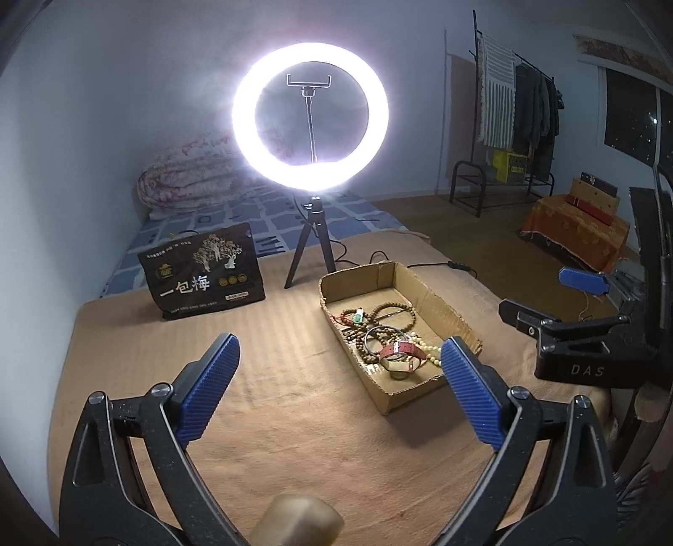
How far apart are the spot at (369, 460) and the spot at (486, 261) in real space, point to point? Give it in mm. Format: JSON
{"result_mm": 1297}

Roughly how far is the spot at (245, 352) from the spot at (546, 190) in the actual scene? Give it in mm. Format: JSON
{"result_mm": 3486}

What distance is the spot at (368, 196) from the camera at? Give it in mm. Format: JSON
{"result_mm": 2014}

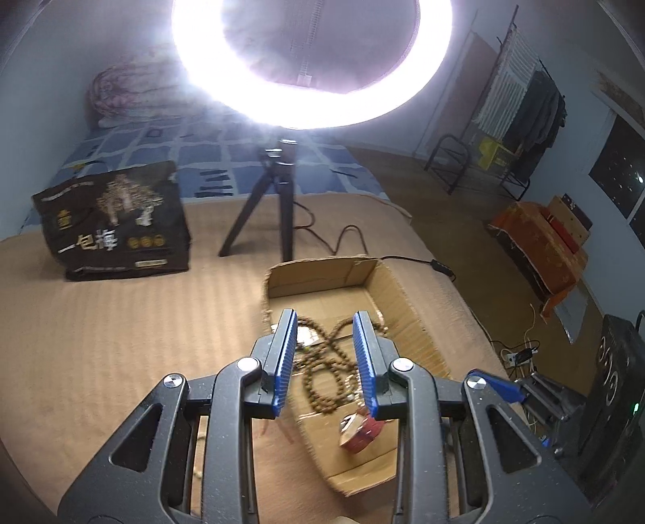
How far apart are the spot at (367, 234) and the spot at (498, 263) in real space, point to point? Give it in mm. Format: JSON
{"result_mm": 1202}

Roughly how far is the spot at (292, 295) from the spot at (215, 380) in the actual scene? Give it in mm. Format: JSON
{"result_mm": 269}

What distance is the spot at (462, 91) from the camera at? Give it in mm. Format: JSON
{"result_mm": 1556}

